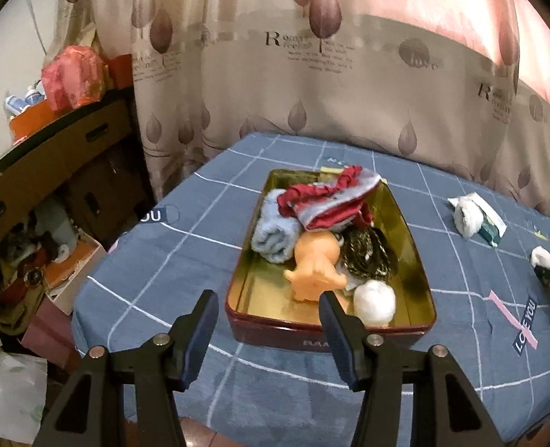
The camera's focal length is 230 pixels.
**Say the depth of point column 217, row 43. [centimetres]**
43.1 centimetres

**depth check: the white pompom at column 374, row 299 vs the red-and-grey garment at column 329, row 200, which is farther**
the red-and-grey garment

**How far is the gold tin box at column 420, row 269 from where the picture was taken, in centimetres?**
18.6 centimetres

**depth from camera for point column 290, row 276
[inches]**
7.8 inches

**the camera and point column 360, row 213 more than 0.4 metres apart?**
no

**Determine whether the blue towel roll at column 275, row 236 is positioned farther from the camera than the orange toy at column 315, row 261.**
yes

